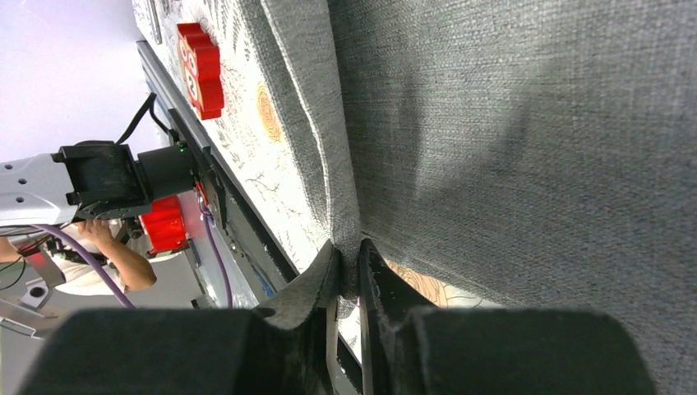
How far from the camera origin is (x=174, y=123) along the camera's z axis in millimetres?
486

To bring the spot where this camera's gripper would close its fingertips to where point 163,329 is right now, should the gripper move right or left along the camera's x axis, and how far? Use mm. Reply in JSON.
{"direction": "left", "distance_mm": 17}

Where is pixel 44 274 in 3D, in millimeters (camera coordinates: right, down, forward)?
(-685, 162, 783)

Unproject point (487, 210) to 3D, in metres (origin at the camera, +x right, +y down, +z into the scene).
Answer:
(0.044, 0.003, 0.114)

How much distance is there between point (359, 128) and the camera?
156 millimetres

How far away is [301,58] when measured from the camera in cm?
12.2

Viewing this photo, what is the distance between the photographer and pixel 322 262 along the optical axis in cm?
11.1

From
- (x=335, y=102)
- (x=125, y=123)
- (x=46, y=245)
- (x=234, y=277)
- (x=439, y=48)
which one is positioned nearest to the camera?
(x=439, y=48)

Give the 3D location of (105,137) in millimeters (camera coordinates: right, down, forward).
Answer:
(-475, -123, 679)

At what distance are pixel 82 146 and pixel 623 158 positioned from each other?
0.48m

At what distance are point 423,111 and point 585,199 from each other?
0.06 metres

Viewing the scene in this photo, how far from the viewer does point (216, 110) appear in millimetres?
320

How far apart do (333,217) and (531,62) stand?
0.256 ft

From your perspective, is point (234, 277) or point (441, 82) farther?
point (234, 277)

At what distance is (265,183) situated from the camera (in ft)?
0.93

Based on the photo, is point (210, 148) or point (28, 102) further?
point (28, 102)

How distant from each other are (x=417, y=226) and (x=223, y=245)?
420 millimetres

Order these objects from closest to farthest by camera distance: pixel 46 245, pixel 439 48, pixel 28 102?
pixel 439 48
pixel 28 102
pixel 46 245

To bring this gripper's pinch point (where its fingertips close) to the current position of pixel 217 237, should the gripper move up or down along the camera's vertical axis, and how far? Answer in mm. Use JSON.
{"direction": "down", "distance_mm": 35}

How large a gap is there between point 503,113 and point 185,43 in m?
0.27

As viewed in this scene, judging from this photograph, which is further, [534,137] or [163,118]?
[163,118]

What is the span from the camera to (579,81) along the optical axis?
0.265 ft

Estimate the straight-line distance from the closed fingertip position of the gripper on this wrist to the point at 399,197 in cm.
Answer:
2.9

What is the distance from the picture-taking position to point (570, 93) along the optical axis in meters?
0.08

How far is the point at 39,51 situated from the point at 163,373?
731 mm

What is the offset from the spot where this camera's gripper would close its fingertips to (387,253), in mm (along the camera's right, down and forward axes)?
(17, 6, 18)

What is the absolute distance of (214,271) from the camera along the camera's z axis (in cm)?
69.2
